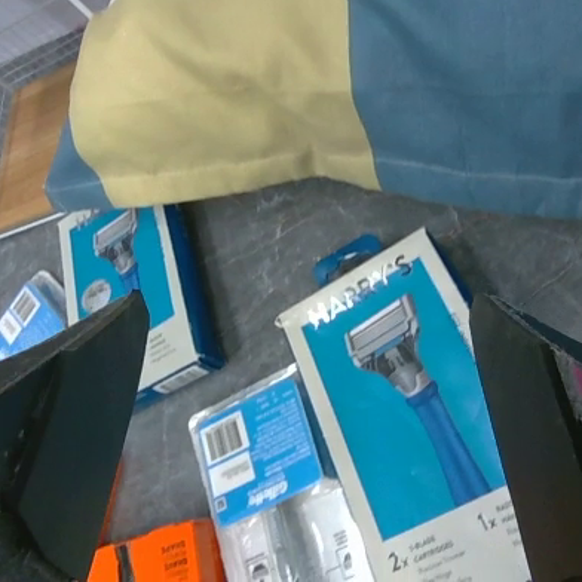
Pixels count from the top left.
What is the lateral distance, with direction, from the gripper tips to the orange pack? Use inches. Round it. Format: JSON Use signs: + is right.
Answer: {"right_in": -3}
